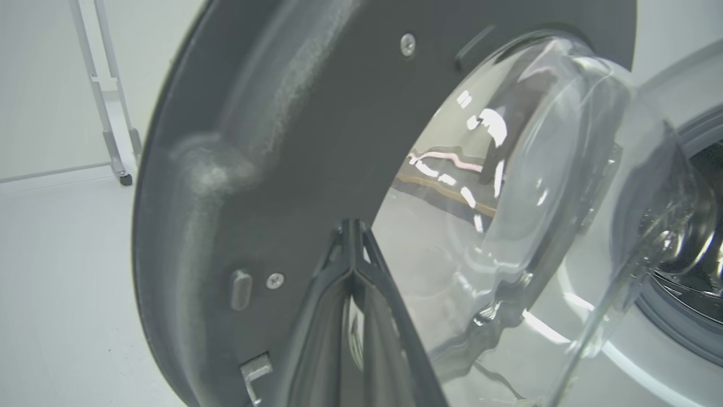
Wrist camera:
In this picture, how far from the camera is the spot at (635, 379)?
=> 0.371 metres.
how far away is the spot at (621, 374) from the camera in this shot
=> 0.382 metres.
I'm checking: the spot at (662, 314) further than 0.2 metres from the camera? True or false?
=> True.
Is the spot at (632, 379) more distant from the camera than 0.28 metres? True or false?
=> True.
